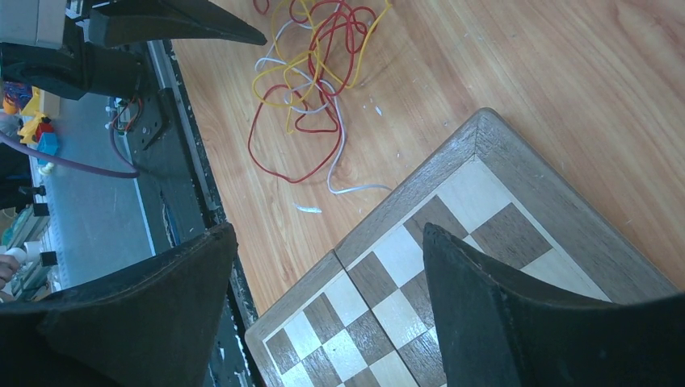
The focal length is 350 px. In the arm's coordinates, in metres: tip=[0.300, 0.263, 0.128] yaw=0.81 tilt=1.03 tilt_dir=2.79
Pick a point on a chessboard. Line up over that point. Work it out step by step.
Chessboard: pixel (346, 334)
Going straight down, the gripper lands at: (409, 221)
Gap right in the image ≈ -0.052 m
Gap up in the image ≈ -0.084 m
Image right, in the arm's axes = (cos(yaw), sin(yaw)) = (cos(0.81), sin(0.81)) = (0.689, 0.724)
Image up, in the arm's axes = (-sin(yaw), cos(yaw)) = (-0.724, 0.689)
Move = gap right · image right + gap up · image up = -0.052 · (0.689, 0.724) + (-0.084) · (-0.724, 0.689) = (0.025, -0.096) m
Goal = tip + move = (0.300, 0.263) + (0.025, -0.096) = (0.325, 0.167) m
Length of the move = √(0.025² + (-0.096)²) = 0.099 m
Already lined up (within 0.02 m)? 0.099 ≥ 0.02, so no
